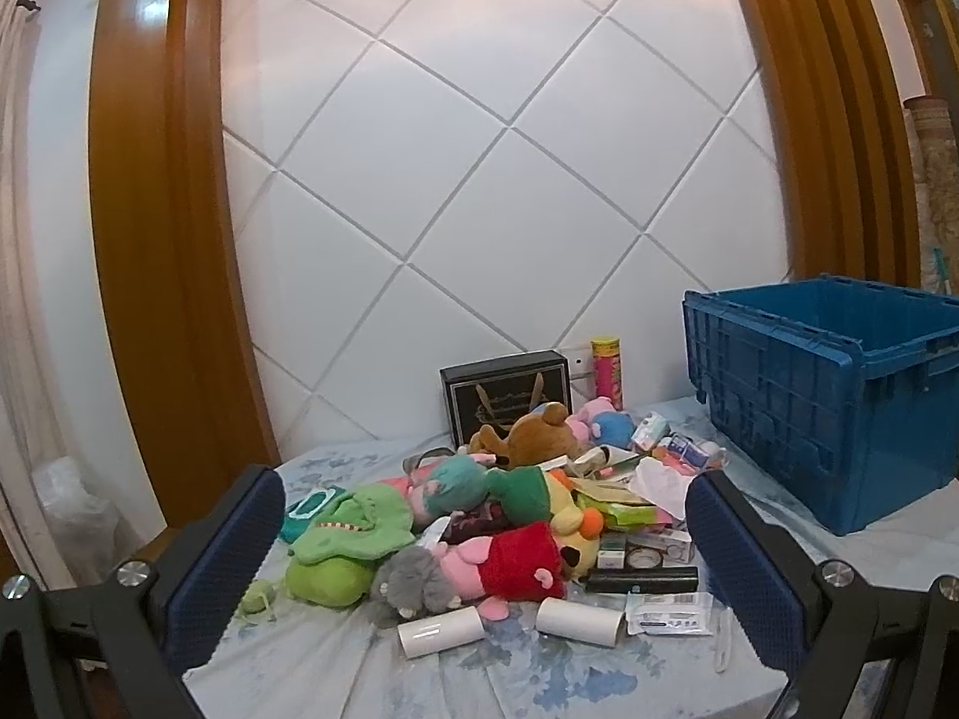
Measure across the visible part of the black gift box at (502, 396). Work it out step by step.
Actual span ≈ 28.5 cm
Edge pixels: (447, 408), (569, 383)
Span in the image = √((569 - 447)² + (408 - 383)²) = 125 px
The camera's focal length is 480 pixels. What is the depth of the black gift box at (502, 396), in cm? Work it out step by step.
Distance = focal length · actual span / span in the image = 480 · 28.5 / 125 = 109.4 cm
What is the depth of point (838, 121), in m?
0.95
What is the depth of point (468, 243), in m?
1.17
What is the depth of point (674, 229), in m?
1.16
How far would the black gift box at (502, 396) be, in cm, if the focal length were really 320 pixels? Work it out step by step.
Distance = focal length · actual span / span in the image = 320 · 28.5 / 125 = 73.0 cm
